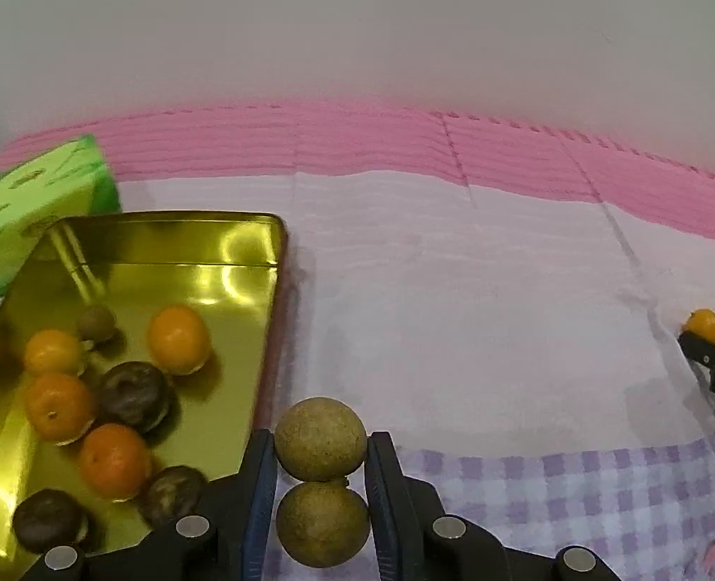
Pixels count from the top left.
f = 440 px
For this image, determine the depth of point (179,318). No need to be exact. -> It's about 225 millimeters away.
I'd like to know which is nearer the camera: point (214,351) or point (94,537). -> Point (94,537), it seems.
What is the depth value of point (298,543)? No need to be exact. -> The camera is 94 millimeters from point (298,543).
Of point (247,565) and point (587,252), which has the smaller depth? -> Point (247,565) is closest.
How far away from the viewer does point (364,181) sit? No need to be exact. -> Roughly 375 millimeters.
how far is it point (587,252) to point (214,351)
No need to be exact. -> I get 305 millimeters.
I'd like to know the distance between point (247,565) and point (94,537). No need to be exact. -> approx 173 millimeters
